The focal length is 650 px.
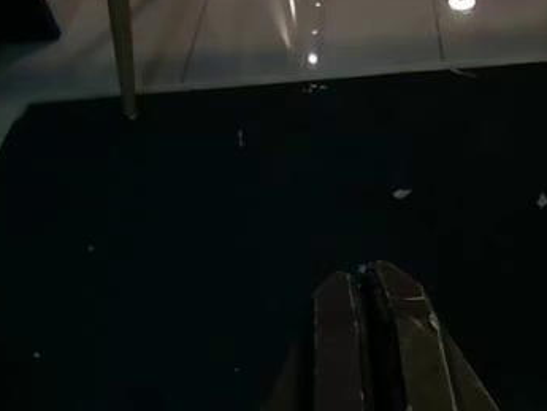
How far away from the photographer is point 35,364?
959 mm

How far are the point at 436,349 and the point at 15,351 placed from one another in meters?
1.003

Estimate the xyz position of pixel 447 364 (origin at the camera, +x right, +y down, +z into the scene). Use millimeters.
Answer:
(21, 19, 78)

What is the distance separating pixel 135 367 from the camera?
92.1cm

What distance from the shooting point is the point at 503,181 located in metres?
1.020

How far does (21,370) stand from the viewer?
3.134ft

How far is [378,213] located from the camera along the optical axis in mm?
1020

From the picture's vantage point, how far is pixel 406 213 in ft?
3.313

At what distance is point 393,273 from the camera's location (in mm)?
100

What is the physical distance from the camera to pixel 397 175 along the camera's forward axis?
1.070m

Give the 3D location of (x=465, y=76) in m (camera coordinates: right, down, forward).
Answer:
(0.362, -0.242, 1.210)

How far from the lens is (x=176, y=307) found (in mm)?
973

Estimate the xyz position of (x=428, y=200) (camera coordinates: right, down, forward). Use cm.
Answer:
(24.6, -0.8, 102.0)
